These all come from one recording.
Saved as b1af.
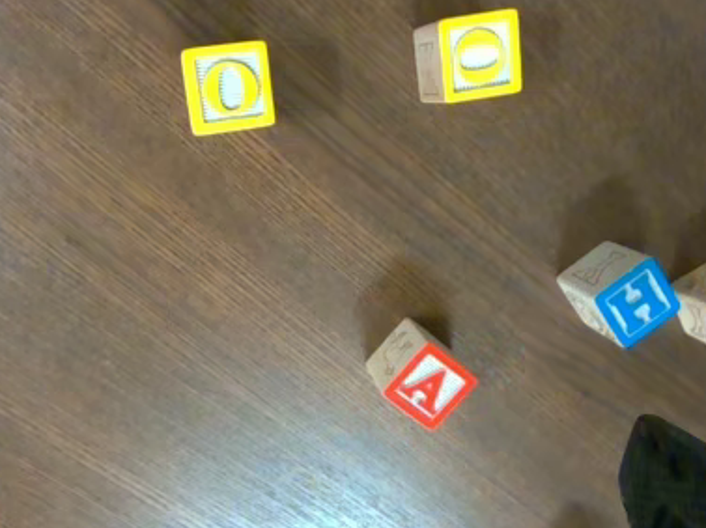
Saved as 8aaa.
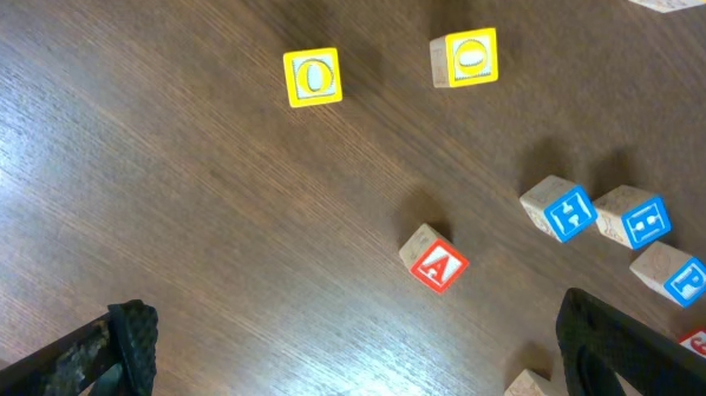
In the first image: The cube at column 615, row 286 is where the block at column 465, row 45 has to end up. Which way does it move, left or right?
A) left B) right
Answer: B
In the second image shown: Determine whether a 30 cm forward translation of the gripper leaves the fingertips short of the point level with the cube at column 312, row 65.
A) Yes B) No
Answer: B
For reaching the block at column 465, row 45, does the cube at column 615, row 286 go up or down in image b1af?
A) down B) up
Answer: B
